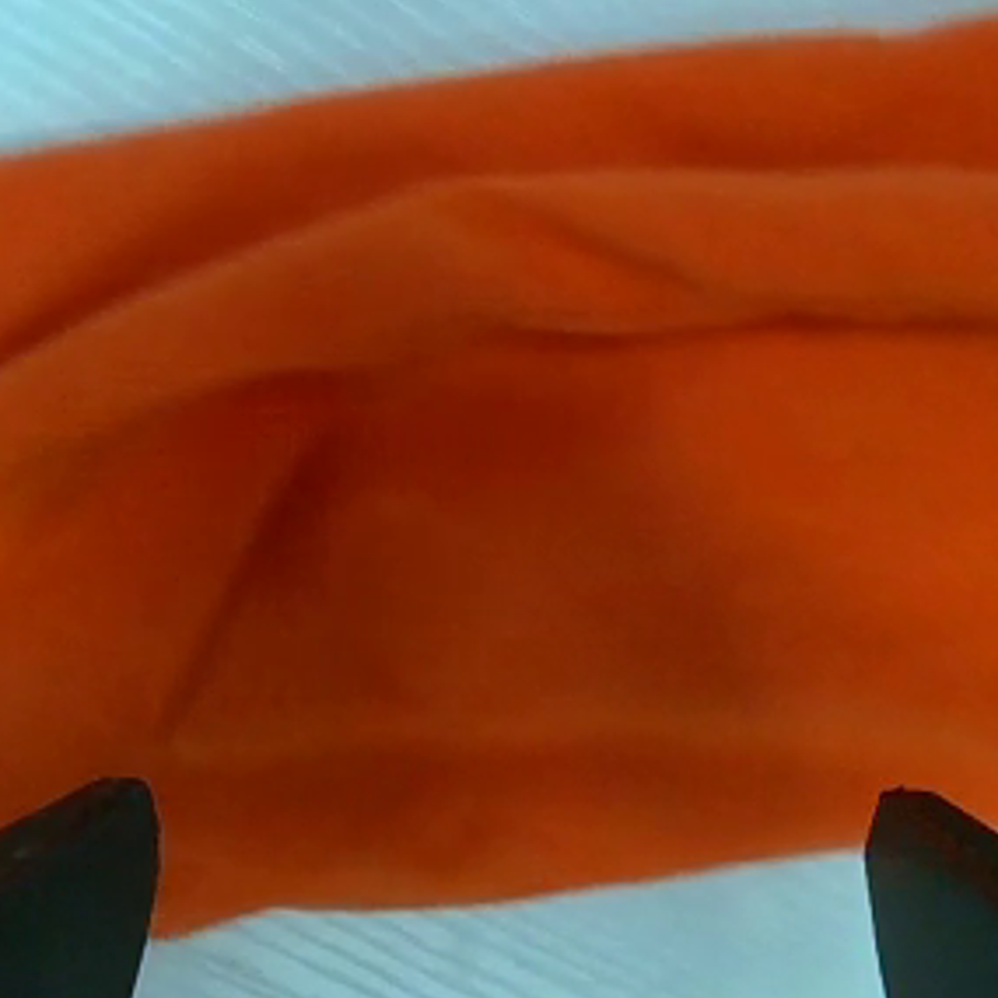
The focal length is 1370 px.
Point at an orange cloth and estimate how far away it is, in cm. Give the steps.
Pixel: (551, 477)
Endpoints: (545, 67), (658, 875)
Span in pixels = sqrt((658 - 545)^2 + (875 - 67)^2) = 816 px
Physical span: about 10.9 cm
Depth = focal length * physical span / span in pixels = 1370 * 10.9 / 816 = 18.3 cm
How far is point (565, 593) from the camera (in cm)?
17.6
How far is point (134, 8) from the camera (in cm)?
15.1
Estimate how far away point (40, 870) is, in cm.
11.8
